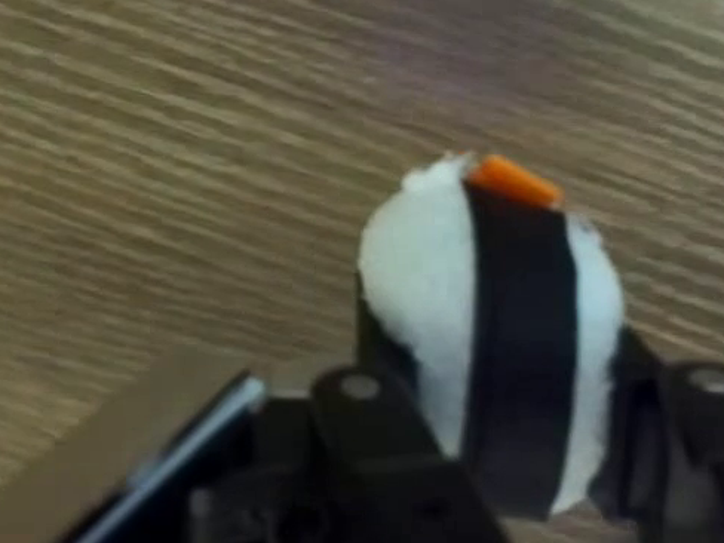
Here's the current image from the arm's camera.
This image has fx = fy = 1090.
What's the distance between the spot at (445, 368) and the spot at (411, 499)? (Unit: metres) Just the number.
0.048
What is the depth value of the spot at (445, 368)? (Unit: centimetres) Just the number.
14.7
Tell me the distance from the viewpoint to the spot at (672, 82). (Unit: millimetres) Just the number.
211
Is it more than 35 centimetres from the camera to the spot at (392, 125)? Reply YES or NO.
NO
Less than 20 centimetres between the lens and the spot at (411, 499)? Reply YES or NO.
YES
